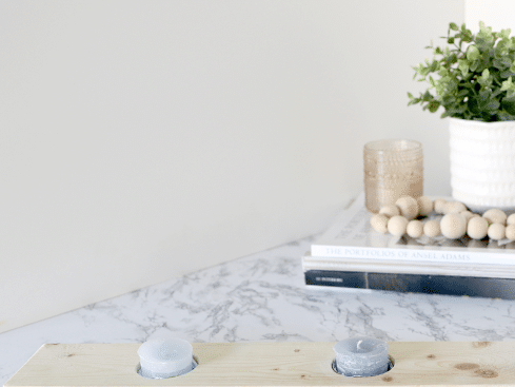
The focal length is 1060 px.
A gripper closing on the gray tea light candle @ column 165, row 358 needs an opening of about 0.046 metres.
Side to side, the width of the glass votive holder @ column 391, row 171 is about 0.080 metres.
